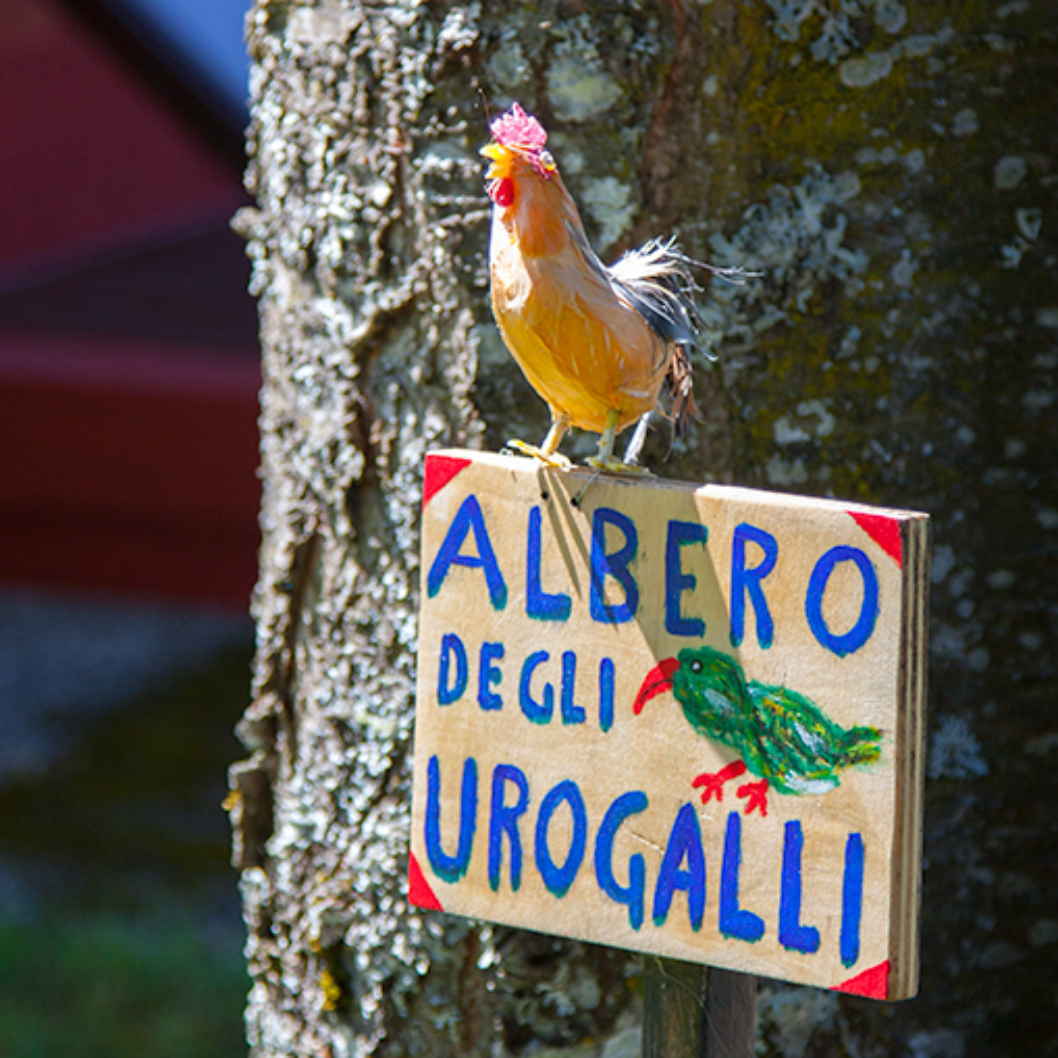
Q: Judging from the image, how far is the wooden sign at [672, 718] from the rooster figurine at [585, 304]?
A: 21 centimeters.
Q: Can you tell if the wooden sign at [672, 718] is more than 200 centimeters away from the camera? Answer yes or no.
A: No.
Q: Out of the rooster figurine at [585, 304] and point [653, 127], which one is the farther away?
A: Point [653, 127].
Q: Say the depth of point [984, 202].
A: 146 centimeters.
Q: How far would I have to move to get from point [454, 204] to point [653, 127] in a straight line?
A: 12 centimeters.
